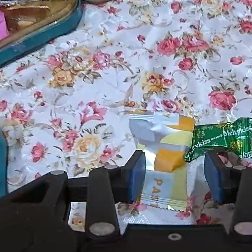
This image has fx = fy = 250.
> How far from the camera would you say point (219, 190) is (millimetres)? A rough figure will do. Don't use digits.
ninety-five millimetres
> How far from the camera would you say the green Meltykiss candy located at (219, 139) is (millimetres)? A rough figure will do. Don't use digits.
one hundred seventy-four millimetres
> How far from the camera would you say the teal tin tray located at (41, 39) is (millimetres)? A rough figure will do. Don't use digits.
two hundred seventy-six millimetres
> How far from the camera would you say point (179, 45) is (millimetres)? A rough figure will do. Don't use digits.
two hundred fifty-three millimetres
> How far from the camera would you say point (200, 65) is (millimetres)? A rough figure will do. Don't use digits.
two hundred thirty-three millimetres
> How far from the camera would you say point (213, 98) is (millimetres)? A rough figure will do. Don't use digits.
two hundred ten millimetres
